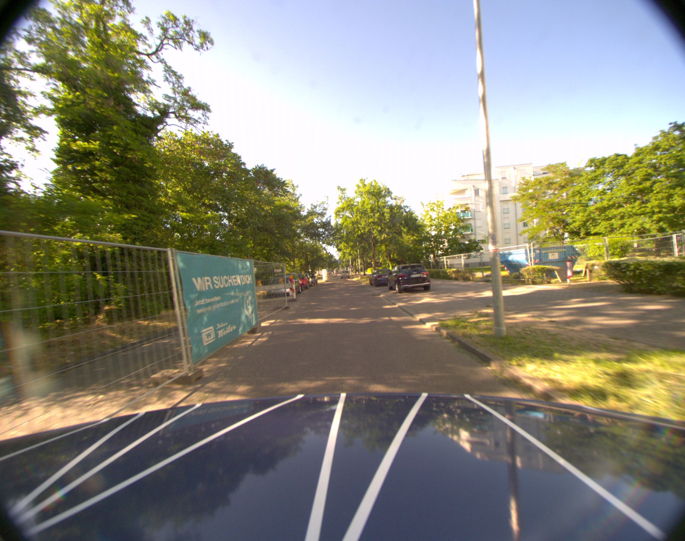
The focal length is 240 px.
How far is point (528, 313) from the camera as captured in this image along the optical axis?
6.82 metres

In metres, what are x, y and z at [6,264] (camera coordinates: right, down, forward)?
(-6.98, -0.17, 4.98)

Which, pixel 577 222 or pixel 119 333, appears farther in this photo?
pixel 577 222

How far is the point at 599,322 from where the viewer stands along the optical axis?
544 centimetres

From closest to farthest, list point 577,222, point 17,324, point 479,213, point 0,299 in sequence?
1. point 17,324
2. point 0,299
3. point 577,222
4. point 479,213

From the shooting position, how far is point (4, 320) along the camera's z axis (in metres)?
4.64

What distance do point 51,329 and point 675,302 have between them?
18661 millimetres

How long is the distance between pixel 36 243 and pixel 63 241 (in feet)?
2.26

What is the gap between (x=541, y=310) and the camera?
6954 millimetres

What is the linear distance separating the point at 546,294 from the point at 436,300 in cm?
392

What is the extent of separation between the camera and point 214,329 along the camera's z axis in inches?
175

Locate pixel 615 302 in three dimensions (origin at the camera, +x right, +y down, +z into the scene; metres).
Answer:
(7.85, 0.84, 6.94)

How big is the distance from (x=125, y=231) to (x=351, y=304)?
912 cm

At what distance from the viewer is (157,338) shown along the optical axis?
6978 millimetres

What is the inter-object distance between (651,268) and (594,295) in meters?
1.72

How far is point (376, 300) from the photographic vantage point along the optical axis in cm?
1283

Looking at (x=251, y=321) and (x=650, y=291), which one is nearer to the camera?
(x=251, y=321)

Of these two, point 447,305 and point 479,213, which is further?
point 479,213

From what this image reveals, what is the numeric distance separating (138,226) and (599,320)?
13.8m

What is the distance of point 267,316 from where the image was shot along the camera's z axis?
32.3ft

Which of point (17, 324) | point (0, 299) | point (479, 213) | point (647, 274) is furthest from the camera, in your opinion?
point (479, 213)

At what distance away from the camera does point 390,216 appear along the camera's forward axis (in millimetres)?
23108

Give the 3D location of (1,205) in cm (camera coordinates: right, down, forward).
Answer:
(-647, -128, 455)
